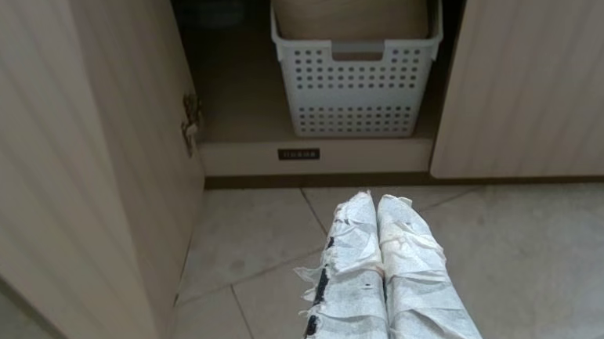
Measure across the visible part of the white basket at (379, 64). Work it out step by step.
Actual size ~ 24.1 cm
Opposite edges: (284, 83), (435, 54)
Size in pixels = sqrt((435 - 284)**2 + (83 - 54)**2) = 154 px
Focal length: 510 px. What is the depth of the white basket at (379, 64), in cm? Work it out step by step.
Distance = focal length * actual size / size in pixels = 510 * 24.1 / 154 = 79.8 cm
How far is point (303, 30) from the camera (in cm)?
76.4
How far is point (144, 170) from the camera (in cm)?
65.1
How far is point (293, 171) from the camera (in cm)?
91.0
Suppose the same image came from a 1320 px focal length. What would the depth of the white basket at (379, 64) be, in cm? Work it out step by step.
Distance = focal length * actual size / size in pixels = 1320 * 24.1 / 154 = 206.6 cm
